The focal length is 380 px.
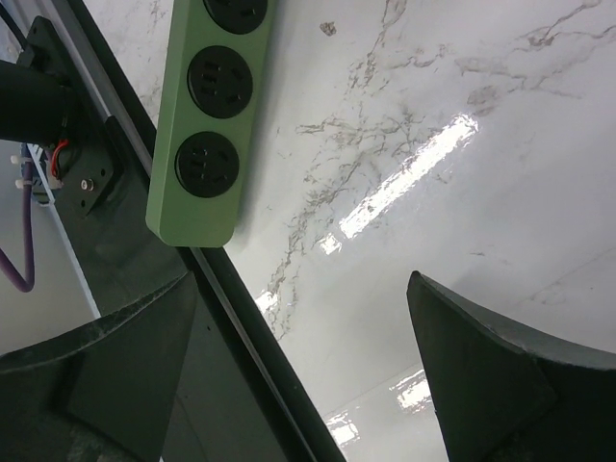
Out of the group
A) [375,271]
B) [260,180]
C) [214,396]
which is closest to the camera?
[375,271]

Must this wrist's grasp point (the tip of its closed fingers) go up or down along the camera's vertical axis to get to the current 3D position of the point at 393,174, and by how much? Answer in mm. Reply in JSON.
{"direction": "up", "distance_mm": 49}

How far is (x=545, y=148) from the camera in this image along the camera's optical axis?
0.153m

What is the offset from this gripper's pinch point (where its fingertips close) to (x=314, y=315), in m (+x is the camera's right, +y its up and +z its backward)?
(0.007, -0.027, -0.067)

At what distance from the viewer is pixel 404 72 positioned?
18.3cm

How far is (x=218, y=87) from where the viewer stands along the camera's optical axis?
0.201 metres

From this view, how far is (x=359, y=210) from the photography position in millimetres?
198

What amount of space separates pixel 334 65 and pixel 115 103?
21.2 centimetres

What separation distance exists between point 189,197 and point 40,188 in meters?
0.270

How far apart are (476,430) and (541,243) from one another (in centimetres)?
9.6

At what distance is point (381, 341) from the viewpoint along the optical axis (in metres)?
0.194

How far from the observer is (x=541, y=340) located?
8.2 cm

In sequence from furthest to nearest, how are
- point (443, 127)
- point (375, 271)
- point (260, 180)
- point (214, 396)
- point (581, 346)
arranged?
1. point (214, 396)
2. point (260, 180)
3. point (375, 271)
4. point (443, 127)
5. point (581, 346)

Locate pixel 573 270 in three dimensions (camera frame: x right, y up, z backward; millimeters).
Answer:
(107, -16, -150)

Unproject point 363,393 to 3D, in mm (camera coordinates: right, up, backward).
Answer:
(31, -87, -201)

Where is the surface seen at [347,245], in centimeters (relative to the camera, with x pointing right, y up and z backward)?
(2.2, -0.8, -20.3)

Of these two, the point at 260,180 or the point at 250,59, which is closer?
the point at 250,59

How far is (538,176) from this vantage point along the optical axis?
155mm

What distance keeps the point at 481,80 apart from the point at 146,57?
0.802 ft

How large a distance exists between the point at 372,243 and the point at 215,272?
120mm

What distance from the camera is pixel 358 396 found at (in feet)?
0.664

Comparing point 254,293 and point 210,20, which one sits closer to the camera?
point 210,20

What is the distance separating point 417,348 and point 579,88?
132mm

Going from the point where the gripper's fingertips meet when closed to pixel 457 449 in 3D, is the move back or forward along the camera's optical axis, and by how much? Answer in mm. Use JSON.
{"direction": "back", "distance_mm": 46}

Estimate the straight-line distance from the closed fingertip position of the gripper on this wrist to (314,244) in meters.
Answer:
0.067

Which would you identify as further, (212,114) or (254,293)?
(254,293)

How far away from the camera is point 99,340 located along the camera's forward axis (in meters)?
0.085
